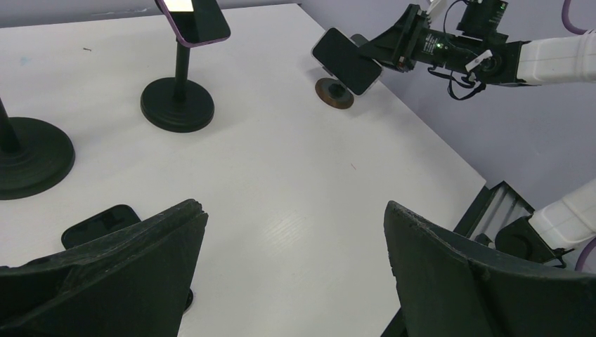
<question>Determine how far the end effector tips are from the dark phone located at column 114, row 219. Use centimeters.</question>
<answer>30.1 centimeters</answer>
